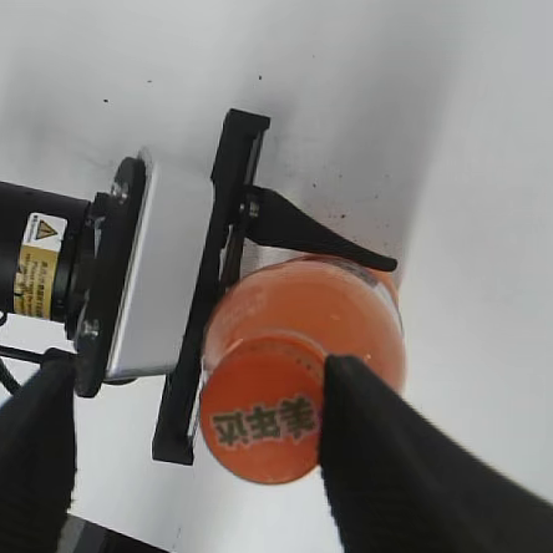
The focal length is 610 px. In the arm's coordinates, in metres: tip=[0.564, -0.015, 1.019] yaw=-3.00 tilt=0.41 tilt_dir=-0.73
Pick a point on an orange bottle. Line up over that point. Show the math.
Orange bottle: at (304, 310)
Where the gripper would land: (211, 391)
Offset right in the picture: about 0.016 m
Offset up in the picture: about 0.011 m
Picture right, in the arm's axes = (cos(yaw), sin(yaw)) = (cos(-3.00), sin(-3.00)) = (-0.990, -0.141)
Picture up, in the arm's axes = (-sin(yaw), cos(yaw)) = (0.141, -0.990)
Move = offset right * picture right + offset up * picture up = 0.016 * (-0.990, -0.141) + 0.011 * (0.141, -0.990) = (-0.014, -0.013) m
New position = tip + move = (0.564, -0.015) + (-0.014, -0.013) = (0.550, -0.028) m
Length of the move = sqrt((-0.014)^2 + (-0.013)^2) = 0.019 m
Lined up before the move (within 0.02 m)? 0.019 < 0.02, so yes
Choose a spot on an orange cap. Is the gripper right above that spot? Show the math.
Orange cap: at (262, 399)
Where the gripper would land: (211, 391)
Offset right in the picture: about 0.011 m
Offset up in the picture: about -0.001 m
Picture right, in the arm's axes = (cos(yaw), sin(yaw)) = (cos(-3.00), sin(-3.00)) = (-0.990, -0.141)
Picture up, in the arm's axes = (-sin(yaw), cos(yaw)) = (0.141, -0.990)
Move = offset right * picture right + offset up * picture up = 0.011 * (-0.990, -0.141) + (-0.001) * (0.141, -0.990) = (-0.011, -0.001) m
New position = tip + move = (0.564, -0.015) + (-0.011, -0.001) = (0.553, -0.016) m
Length of the move = sqrt((-0.011)^2 + (-0.001)^2) = 0.011 m
Lined up (within 0.02 m)? 0.011 < 0.02, so yes
